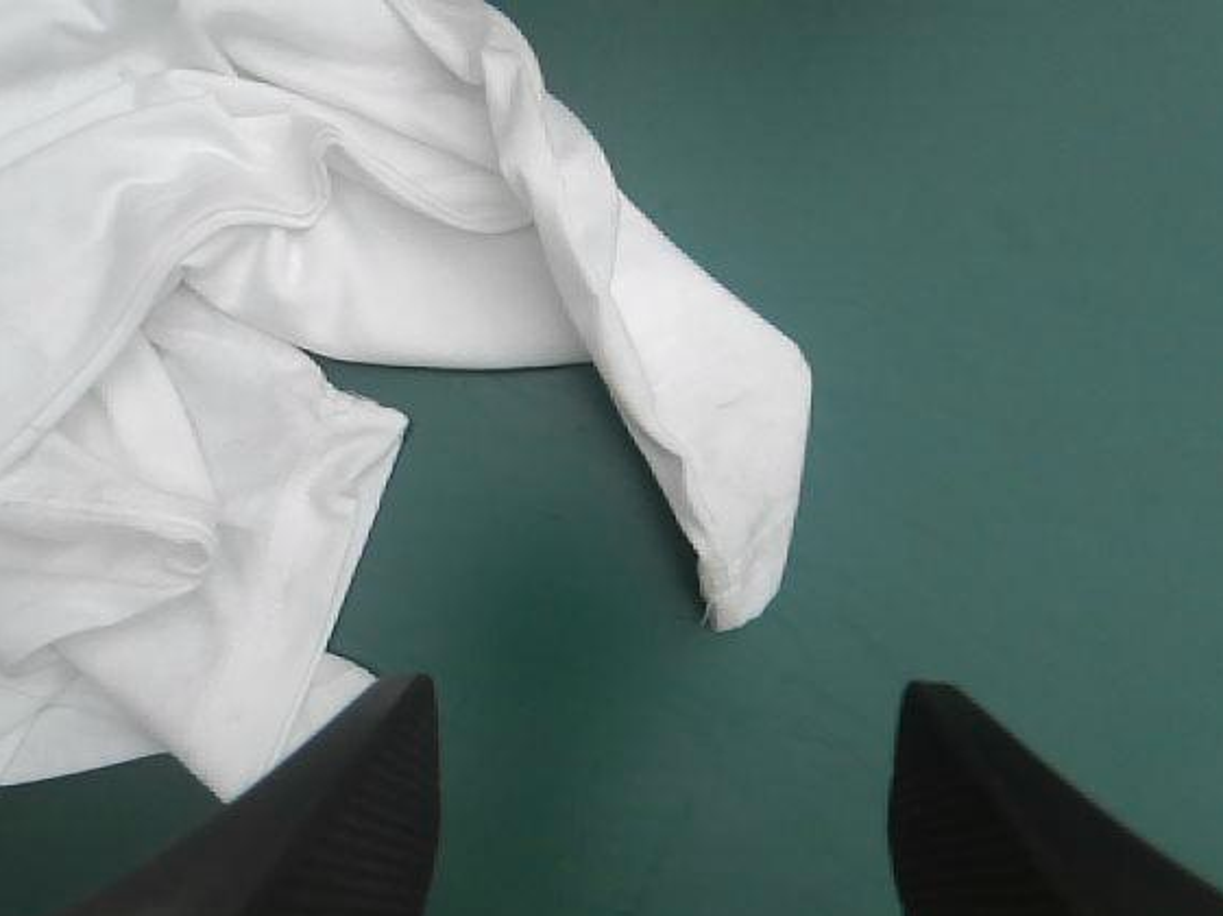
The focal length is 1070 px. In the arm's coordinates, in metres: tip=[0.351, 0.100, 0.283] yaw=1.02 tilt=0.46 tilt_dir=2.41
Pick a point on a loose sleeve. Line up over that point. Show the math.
Loose sleeve: at (711, 417)
Going straight down, the gripper lands at: (598, 637)
Offset right in the image ≈ 0.031 m
Offset up in the image ≈ 0.065 m
Image right, in the arm's axes = (cos(yaw), sin(yaw)) = (cos(1.02), sin(1.02)) = (0.523, 0.852)
Image up, in the arm's axes = (-sin(yaw), cos(yaw)) = (-0.852, 0.523)
Move = offset right × image right + offset up × image up = 0.031 × (0.523, 0.852) + 0.065 × (-0.852, 0.523) = (-0.039, 0.060) m
New position = tip + move = (0.351, 0.100) + (-0.039, 0.060) = (0.312, 0.160) m
Distance to move = √((-0.039)² + 0.060²) = 0.072 m
Already lined up (within 0.02 m)? 0.072 ≥ 0.02, so no
